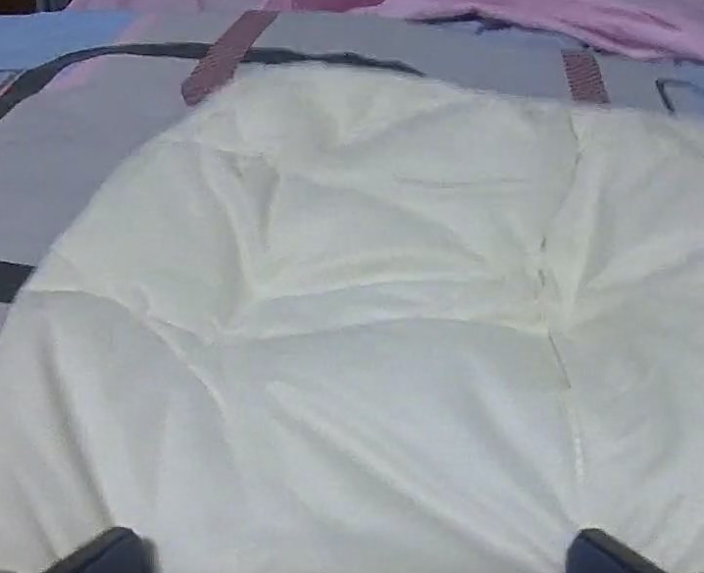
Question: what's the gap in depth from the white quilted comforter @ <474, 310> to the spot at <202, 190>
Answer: roughly 38 mm

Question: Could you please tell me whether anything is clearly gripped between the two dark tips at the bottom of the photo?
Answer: No, nothing clearly gripped

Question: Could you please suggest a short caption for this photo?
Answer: White padded fabric on patterned bedding

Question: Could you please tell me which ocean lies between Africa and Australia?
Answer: The Indian Ocean lies between Africa and Australia.

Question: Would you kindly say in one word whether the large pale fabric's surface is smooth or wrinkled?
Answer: Wrinkled

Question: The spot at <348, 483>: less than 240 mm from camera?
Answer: yes

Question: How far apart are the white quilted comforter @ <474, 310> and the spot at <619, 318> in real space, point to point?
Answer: roughly 41 mm

